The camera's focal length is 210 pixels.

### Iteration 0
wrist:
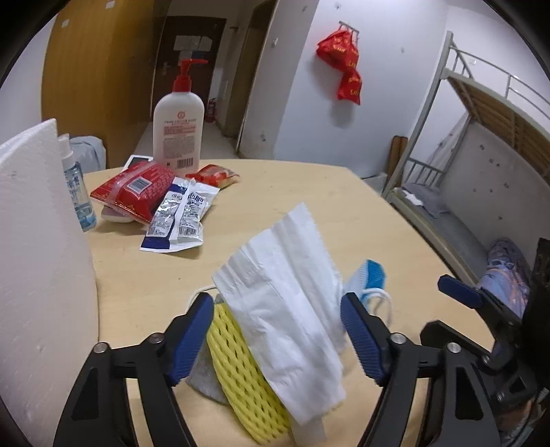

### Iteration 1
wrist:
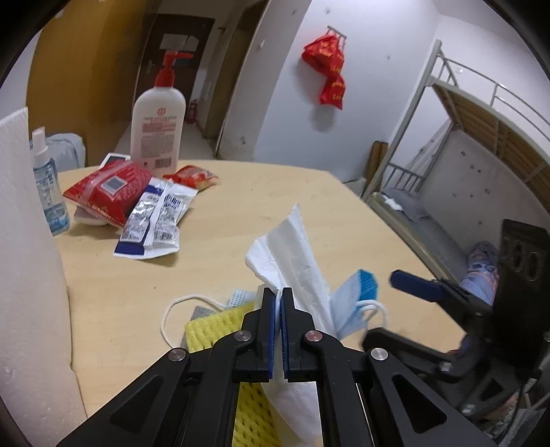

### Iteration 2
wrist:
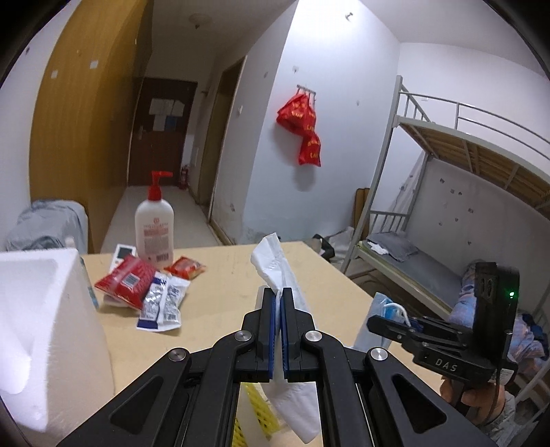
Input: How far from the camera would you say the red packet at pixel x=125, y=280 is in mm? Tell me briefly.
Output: Maybe 270mm.
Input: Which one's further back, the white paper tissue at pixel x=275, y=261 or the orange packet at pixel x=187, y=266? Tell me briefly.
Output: The orange packet is deeper.
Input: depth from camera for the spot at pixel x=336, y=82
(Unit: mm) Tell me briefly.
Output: Maybe 1510mm.
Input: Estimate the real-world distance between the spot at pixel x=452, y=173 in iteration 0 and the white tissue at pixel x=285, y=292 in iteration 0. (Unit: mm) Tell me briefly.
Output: Just about 2413mm.
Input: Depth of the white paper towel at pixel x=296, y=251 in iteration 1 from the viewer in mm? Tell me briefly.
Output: It's 136mm away.
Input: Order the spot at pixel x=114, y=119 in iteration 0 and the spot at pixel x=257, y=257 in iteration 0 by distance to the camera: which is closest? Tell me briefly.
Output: It's the spot at pixel x=257, y=257 in iteration 0.
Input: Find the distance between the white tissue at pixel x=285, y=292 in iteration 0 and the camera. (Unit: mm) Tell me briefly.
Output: About 126mm from the camera.
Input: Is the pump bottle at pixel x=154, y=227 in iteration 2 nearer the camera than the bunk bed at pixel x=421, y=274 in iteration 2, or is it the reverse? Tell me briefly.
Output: It looks like the pump bottle is nearer.
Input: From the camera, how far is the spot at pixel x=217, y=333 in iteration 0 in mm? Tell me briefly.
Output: It's about 122mm away.
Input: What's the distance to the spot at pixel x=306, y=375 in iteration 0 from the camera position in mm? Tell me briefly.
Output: Looks like 113mm.
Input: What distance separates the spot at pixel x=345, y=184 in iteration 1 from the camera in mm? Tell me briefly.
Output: Estimated at 2049mm.
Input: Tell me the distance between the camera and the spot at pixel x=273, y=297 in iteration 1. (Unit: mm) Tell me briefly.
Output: 109mm from the camera.
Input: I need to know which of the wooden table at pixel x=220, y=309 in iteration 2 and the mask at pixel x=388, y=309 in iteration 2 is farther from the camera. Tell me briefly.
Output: The wooden table lies farther out.
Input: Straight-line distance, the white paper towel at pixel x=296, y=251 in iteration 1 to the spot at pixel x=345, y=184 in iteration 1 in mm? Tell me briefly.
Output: Best guess: 2118mm.
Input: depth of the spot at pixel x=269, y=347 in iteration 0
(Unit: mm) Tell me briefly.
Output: 116mm, roughly.
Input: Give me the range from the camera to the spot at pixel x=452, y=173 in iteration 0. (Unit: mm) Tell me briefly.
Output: Roughly 1540mm from the viewpoint.
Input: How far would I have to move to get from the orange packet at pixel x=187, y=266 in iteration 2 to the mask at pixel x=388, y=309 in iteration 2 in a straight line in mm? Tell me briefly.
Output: Best guess: 352mm.
